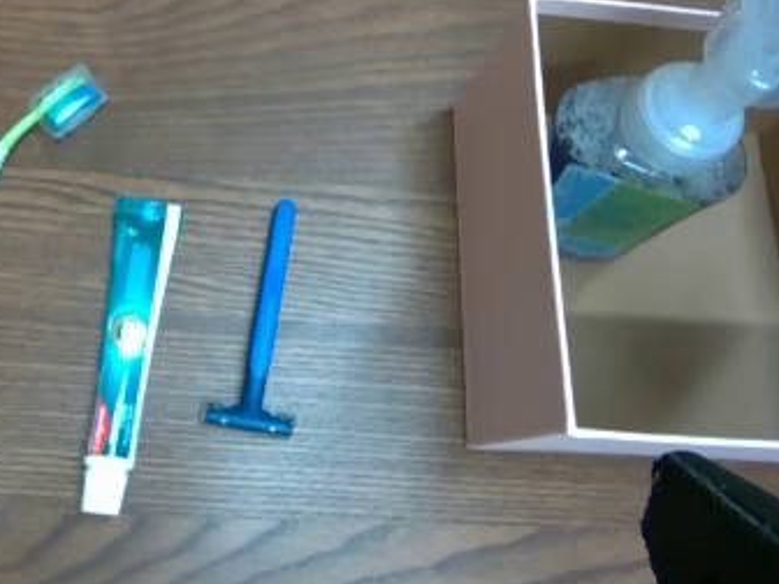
fingertips to the toothbrush along approach axis: 29.8 centimeters
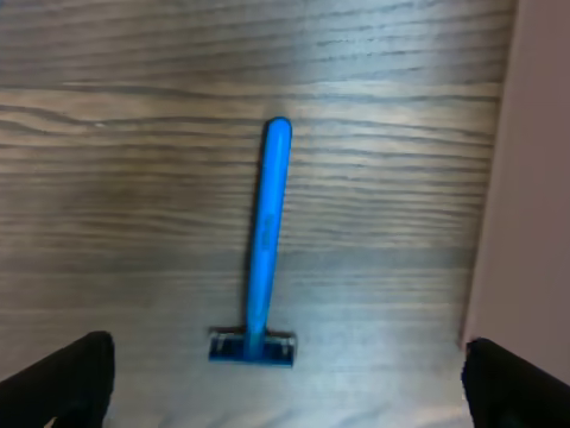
fingertips to the blue handle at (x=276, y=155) along approach axis: 7.5 centimeters
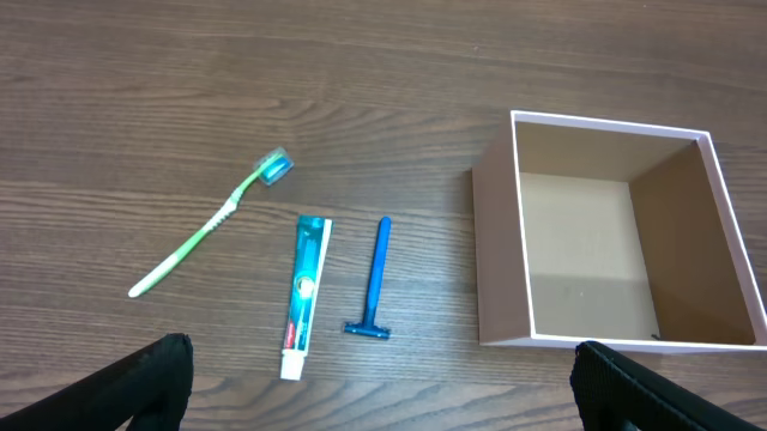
fingertips to the green toothbrush along approach axis: 29.8 centimeters
